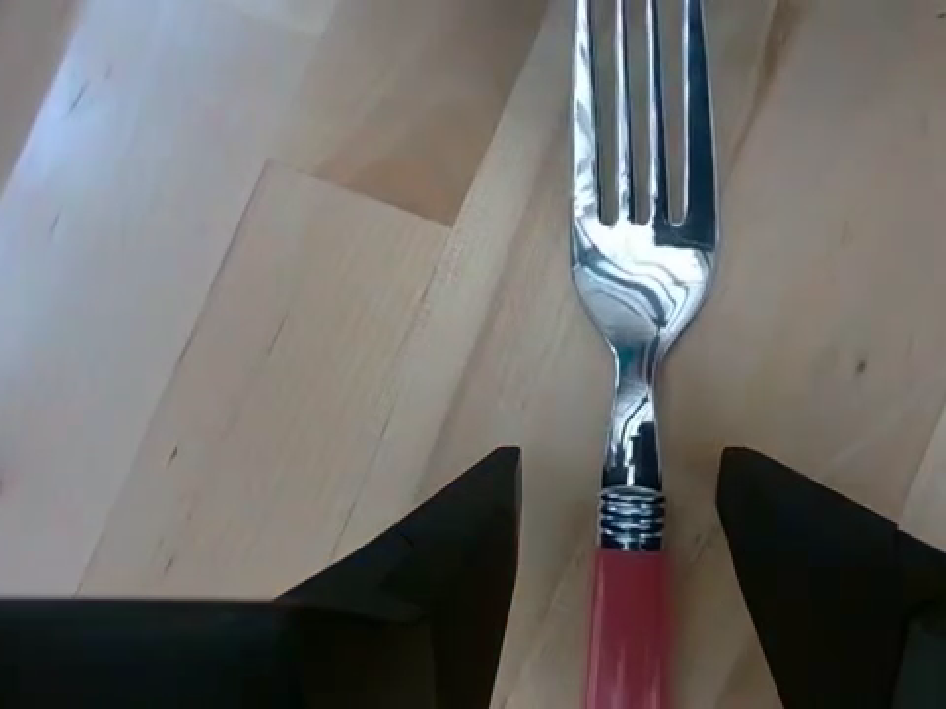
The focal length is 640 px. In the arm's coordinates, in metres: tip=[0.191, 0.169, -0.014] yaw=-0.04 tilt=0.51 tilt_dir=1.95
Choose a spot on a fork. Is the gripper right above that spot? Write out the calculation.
Fork: pixel (645, 296)
Going straight down, the gripper lands at: (620, 471)
Offset right in the image ~ 0.006 m
Offset up in the image ~ 0.027 m
Image right, in the arm's axes = (cos(yaw), sin(yaw)) = (cos(-0.04), sin(-0.04)) = (0.999, -0.040)
Image up, in the arm's axes = (-sin(yaw), cos(yaw)) = (0.040, 0.999)
Move = offset right * image right + offset up * image up = 0.006 * (0.999, -0.040) + 0.027 * (0.040, 0.999) = (0.007, 0.027) m
Goal = tip + move = (0.191, 0.169) + (0.007, 0.027) = (0.198, 0.196) m
Length of the move = sqrt(0.007**2 + 0.027**2) = 0.028 m
Lined up (within 0.02 m)? 0.028 >= 0.02, so no
